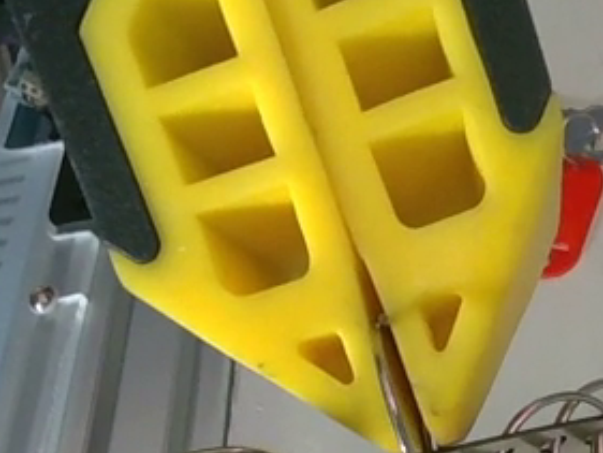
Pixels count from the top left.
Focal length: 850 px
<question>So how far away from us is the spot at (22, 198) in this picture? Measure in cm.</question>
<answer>37.0 centimetres</answer>
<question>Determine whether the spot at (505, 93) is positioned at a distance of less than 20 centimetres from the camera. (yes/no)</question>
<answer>yes</answer>
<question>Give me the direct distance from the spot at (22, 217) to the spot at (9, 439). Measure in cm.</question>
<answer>10.0 centimetres</answer>
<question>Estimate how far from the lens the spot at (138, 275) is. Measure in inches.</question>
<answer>3.7 inches</answer>
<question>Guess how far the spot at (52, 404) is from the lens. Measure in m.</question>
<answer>0.302 metres</answer>
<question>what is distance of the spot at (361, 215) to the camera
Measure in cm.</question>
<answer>9.0 centimetres</answer>
